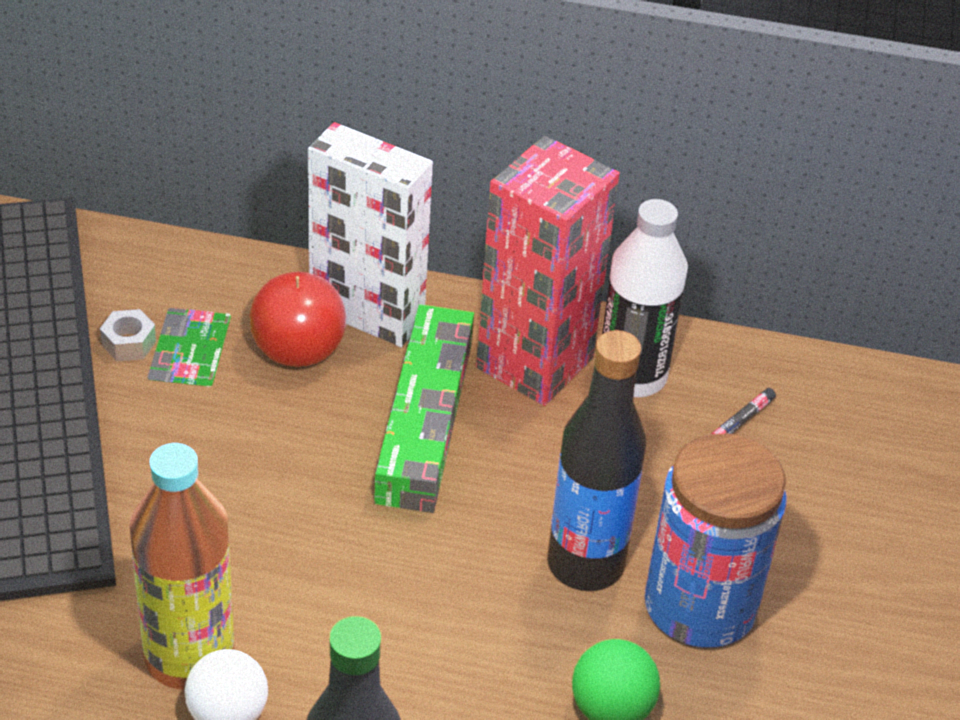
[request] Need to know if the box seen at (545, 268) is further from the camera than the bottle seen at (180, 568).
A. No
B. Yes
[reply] B.
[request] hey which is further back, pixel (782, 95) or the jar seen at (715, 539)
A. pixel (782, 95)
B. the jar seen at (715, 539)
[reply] A.
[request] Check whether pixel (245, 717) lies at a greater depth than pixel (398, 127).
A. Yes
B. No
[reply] B.
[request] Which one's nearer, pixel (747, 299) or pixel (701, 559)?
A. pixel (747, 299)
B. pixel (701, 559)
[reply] B.
